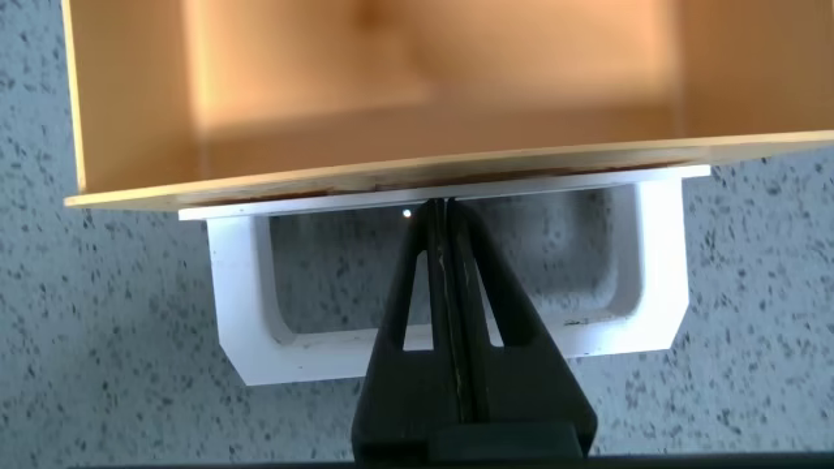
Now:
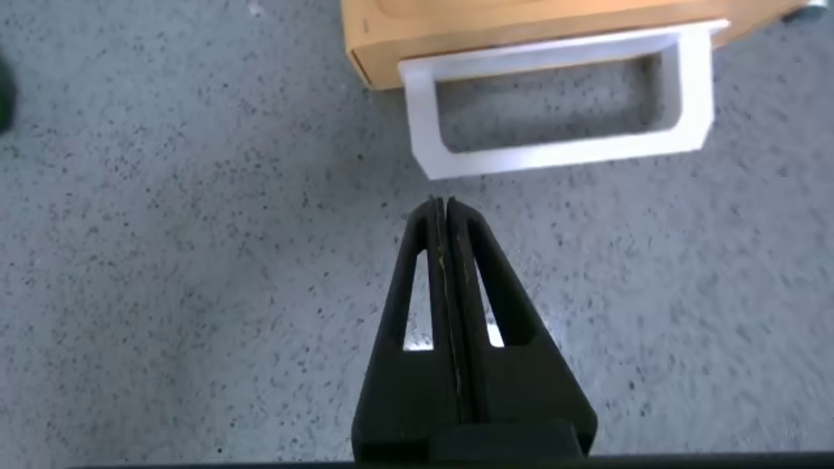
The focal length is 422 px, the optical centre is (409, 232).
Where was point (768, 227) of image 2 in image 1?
[757, 267]
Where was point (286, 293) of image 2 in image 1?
[53, 359]
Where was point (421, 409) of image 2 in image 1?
on the gripper
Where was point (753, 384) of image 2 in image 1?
out of view
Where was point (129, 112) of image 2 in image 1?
out of view
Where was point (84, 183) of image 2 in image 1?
out of view
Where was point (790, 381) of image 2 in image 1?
out of view
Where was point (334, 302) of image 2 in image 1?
[127, 374]
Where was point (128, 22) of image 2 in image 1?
out of view
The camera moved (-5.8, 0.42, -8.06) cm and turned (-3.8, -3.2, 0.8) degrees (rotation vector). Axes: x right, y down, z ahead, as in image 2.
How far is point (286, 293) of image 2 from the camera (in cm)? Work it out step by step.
Match in image 1: (53, 359)
Lens distortion: small
Corrected for the turn = (53, 359) rotated by (3.8, 3.2, -0.8) degrees = (99, 329)
Shift in x = 99 - 286 = -187 px
Pixels from centre = 99 - 409 = -310 px
Depth = (focal length * move right - pixels from centre * move ahead) / shift = (422 * (-5.8) - (-310) * (-8.06)) / (-187) = (-2447.6 - 2498.6) / (-187) = -4946.2 / (-187) = 26.5 cm
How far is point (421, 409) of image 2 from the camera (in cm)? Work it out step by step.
Match in image 1: it moves with the camera, so can't triangulate
Estimated depth ~ 7.0 cm
